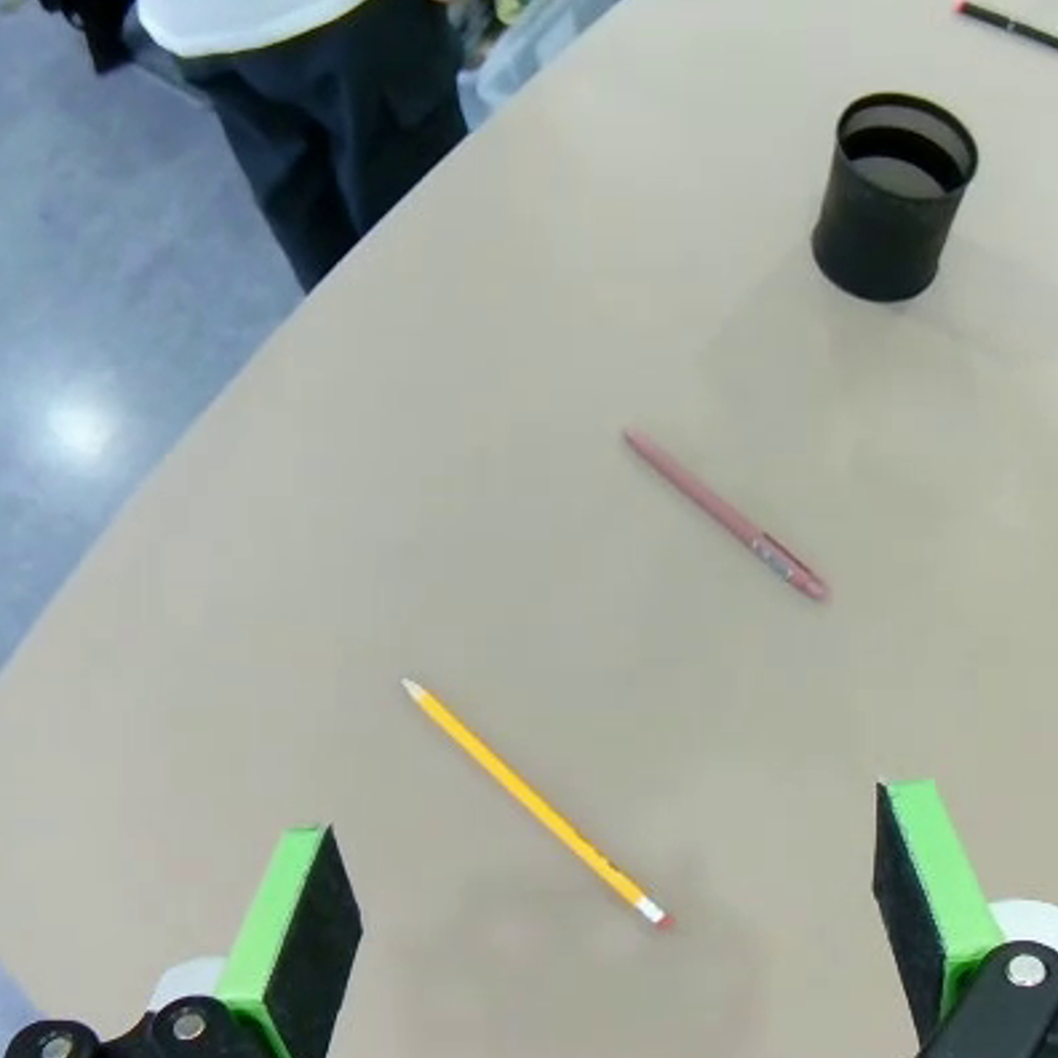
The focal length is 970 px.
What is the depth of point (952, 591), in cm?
50.0
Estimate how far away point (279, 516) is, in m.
0.535
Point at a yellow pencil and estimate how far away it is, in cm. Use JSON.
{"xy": [423, 698], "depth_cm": 49.1}
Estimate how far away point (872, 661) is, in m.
0.491
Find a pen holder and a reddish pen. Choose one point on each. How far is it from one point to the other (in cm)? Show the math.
Pen holder: at (904, 164), depth ~ 54.6 cm
Reddish pen: at (661, 460), depth ~ 53.1 cm
Offset in the image plane ~ 24.7 cm
Depth offset = 54.6 - 53.1 = 1.5 cm
Distance = sqrt(offset in the image plane**2 + depth offset**2) = sqrt(24.7**2 + 1.5**2) = 24.7 cm
